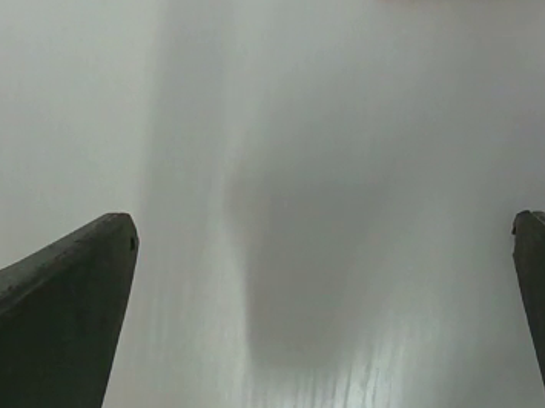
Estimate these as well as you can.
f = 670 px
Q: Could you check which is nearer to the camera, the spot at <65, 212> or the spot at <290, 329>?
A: the spot at <290, 329>
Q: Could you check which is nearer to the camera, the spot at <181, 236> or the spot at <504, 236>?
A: the spot at <504, 236>
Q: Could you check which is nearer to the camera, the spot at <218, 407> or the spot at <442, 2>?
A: the spot at <442, 2>
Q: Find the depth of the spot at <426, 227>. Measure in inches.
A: ~6.2 in
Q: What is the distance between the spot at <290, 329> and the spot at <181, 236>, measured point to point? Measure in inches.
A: ~1.6 in
